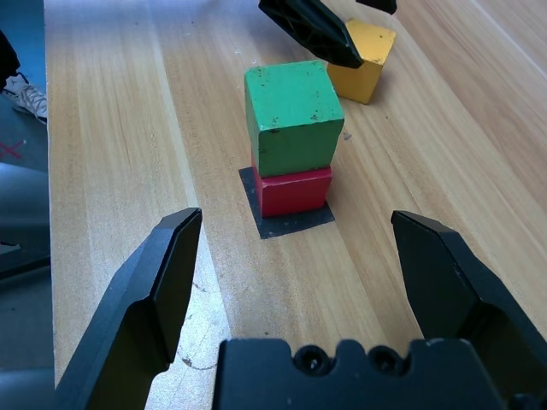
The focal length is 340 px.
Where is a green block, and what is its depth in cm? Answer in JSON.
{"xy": [295, 113], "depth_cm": 15.7}
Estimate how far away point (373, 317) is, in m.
0.189
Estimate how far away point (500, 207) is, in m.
0.223
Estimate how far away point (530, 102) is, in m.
0.270
